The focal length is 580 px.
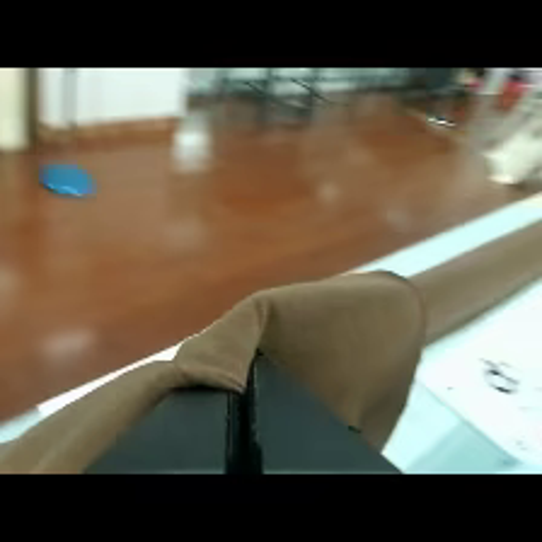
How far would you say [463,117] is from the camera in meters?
4.71

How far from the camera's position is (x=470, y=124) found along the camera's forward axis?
15.296 ft

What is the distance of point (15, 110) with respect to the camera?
272.5cm

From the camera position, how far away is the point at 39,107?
2811 mm

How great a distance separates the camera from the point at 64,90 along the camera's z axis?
112.34 inches

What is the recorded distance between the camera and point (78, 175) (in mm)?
2696
